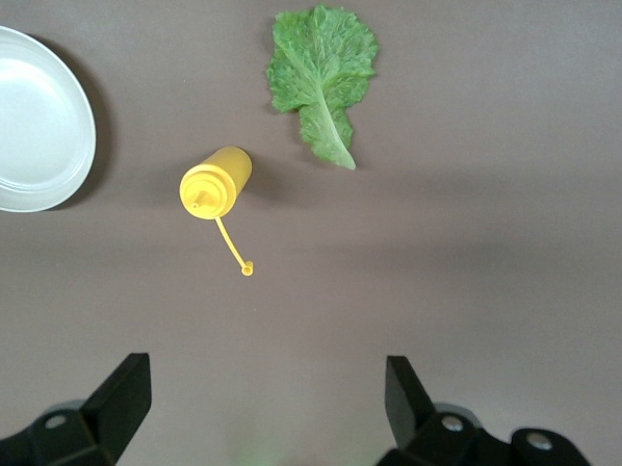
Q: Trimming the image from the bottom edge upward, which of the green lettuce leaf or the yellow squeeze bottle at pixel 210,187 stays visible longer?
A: The green lettuce leaf.
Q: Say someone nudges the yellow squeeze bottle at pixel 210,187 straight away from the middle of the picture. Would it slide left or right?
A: Left.
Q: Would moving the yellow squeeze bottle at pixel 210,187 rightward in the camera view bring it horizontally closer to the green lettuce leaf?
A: Yes.
